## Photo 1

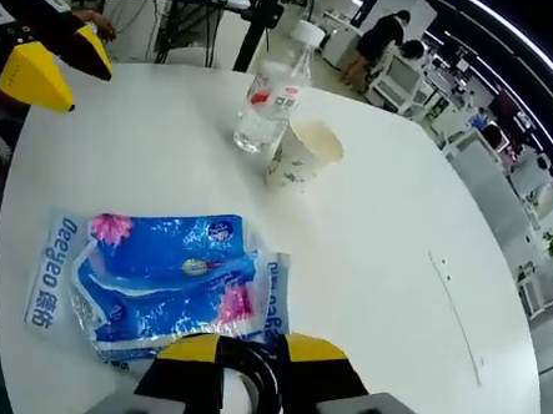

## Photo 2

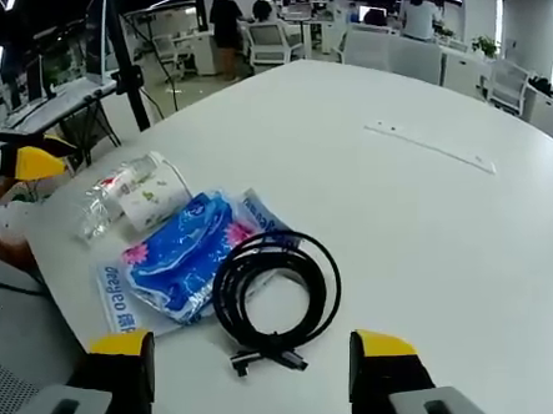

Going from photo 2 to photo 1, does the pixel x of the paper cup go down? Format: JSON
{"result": "no"}
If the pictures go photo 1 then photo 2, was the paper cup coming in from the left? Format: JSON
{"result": "no"}
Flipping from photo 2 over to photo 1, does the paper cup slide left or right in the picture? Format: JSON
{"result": "right"}
